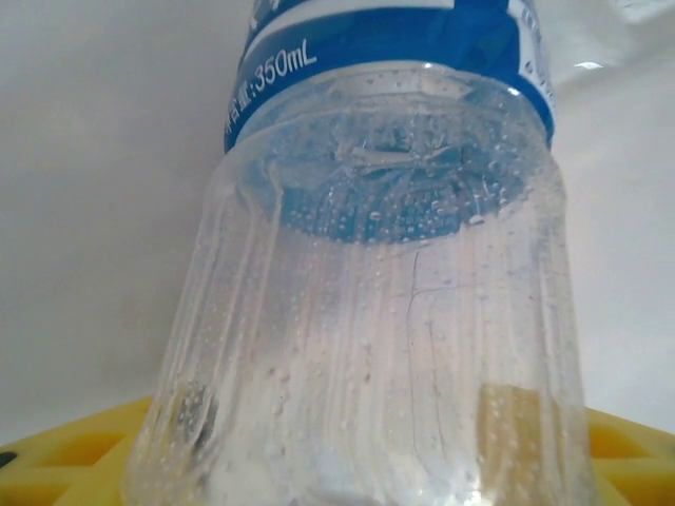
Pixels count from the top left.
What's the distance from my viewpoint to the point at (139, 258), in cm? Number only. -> 12.1
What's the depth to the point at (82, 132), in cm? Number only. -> 12.1
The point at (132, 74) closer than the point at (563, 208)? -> Yes.
